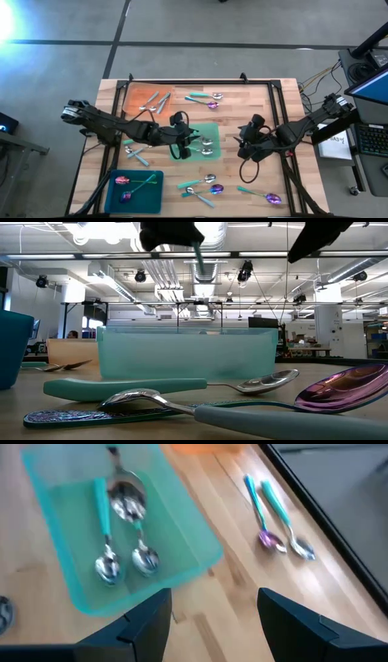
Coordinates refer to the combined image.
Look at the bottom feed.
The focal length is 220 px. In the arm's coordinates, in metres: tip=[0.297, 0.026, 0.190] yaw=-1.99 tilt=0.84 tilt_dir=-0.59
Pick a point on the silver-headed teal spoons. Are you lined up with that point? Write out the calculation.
Silver-headed teal spoons: pixel (108, 567)
Where the gripper would land, going straight down: (180, 645)
Error right in the picture ≈ -0.105 m
Error up in the picture ≈ 0.096 m
Picture right, in the arm's axes = (cos(yaw), sin(yaw)) = (cos(-1.99), sin(-1.99)) = (-0.407, -0.913)
Picture up, in the arm's axes = (-sin(yaw), cos(yaw)) = (0.913, -0.407)
Move = error right × picture right + error up × picture up = -0.105 × (-0.407, -0.913) + 0.096 × (0.913, -0.407) = (0.130, 0.057) m
New position = tip + move = (0.297, 0.026) + (0.130, 0.057) = (0.427, 0.083) m
Distance to move = √(0.130² + 0.057²) = 0.142 m
Lined up (within 0.02 m)? 0.142 ≥ 0.02, so no
